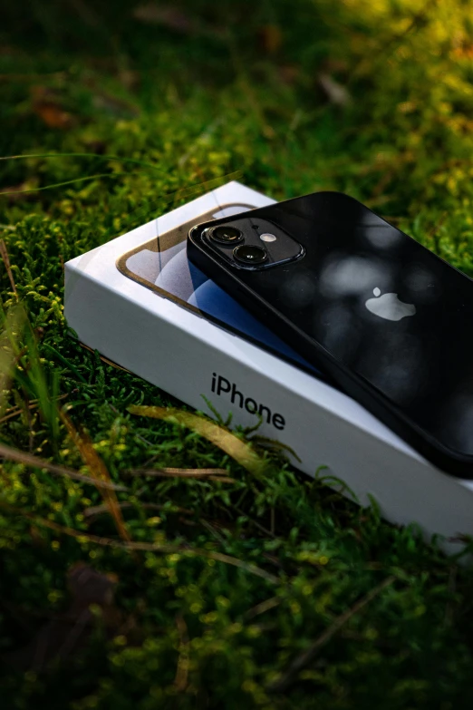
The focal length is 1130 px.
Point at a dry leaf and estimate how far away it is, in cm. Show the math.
Location: (209, 434)
Edges: (128, 407), (265, 463)
Apparent size = √((265 - 128)² + (463 - 407)²) = 148 px
Actual size ≈ 4.9 cm
Depth = focal length × actual size / apparent size = 1130 × 4.9 / 148 = 37.4 cm
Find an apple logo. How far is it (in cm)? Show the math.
Location: (389, 306)
Edges: (366, 301), (414, 313)
Apparent size = √((414 - 366)² + (313 - 301)²) = 49 px
Actual size ≈ 1.6 cm
Depth = focal length × actual size / apparent size = 1130 × 1.6 / 49 = 36.9 cm
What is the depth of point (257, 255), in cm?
37.7
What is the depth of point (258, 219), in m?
0.396
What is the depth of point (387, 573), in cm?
34.2
